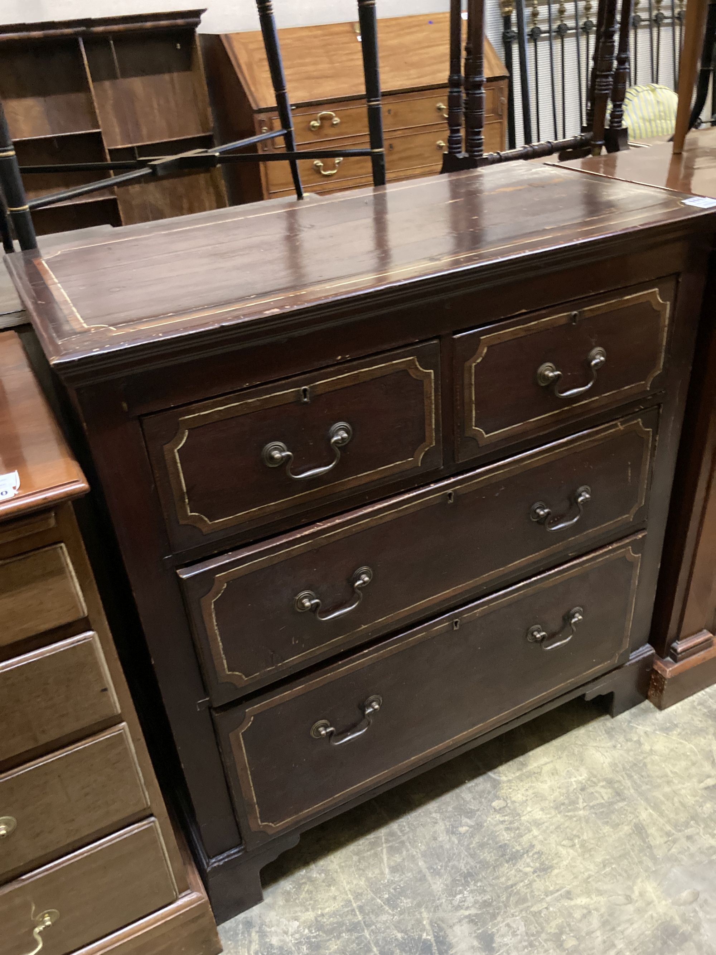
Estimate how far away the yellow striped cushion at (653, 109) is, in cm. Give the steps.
Edge pixels: (650, 83), (650, 137)
True span ≈ 25.7 cm
Span in pixels = 137 - 83 = 54 px
Focal length ≈ 710 px
Depth = focal length * true span / span in pixels = 710 * 25.7 / 54 = 337.9 cm
